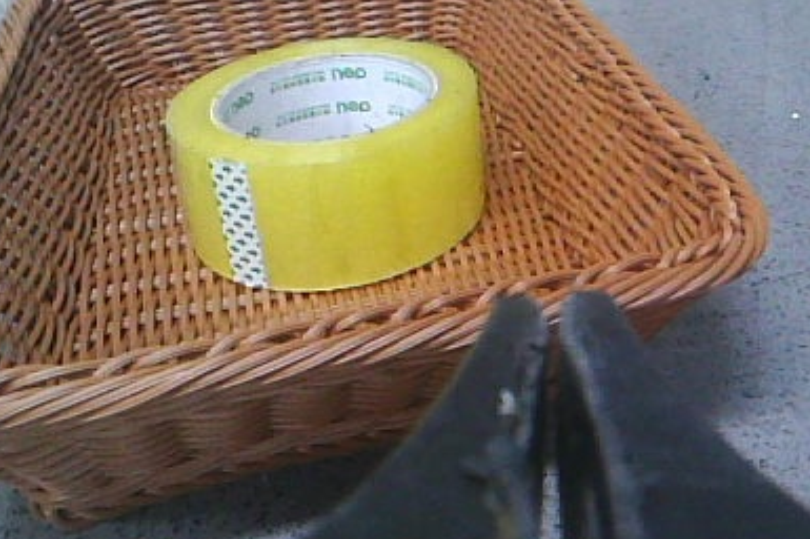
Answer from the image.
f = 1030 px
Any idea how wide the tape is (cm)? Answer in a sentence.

The breadth of the tape is about 10.3 centimeters.

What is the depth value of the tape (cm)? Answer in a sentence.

The distance from the camera to the tape comes out to 33.3 centimeters.

